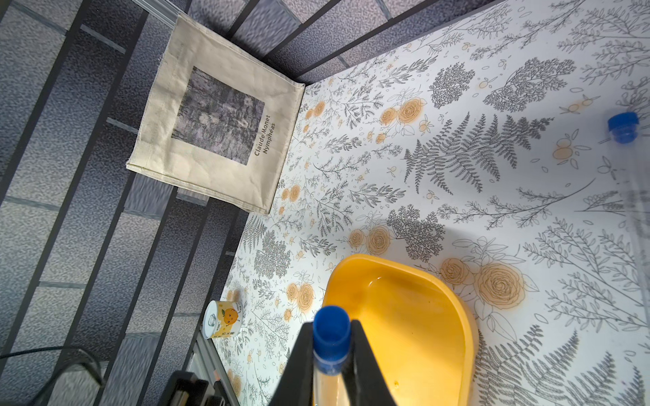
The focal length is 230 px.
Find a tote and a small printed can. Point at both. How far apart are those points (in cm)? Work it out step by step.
Tote: at (222, 107), depth ~ 54.0 cm
Small printed can: at (222, 317), depth ~ 50.2 cm
Offset across the image ~ 44.9 cm
Depth offset = 54.0 - 50.2 = 3.8 cm
Straight-line distance = sqrt(offset across the image**2 + depth offset**2) = sqrt(44.9**2 + 3.8**2) = 45.1 cm
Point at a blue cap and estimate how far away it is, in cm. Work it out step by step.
Position in the image: (330, 320)
Edge pixels: (313, 333), (350, 333)
Size in pixels = 350 - 313 = 37 px
True size ~ 1.4 cm
Distance = focal length * true size / size in pixels = 230 * 1.4 / 37 = 8.7 cm
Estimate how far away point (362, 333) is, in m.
0.09
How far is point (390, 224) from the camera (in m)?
0.32
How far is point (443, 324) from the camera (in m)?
0.24
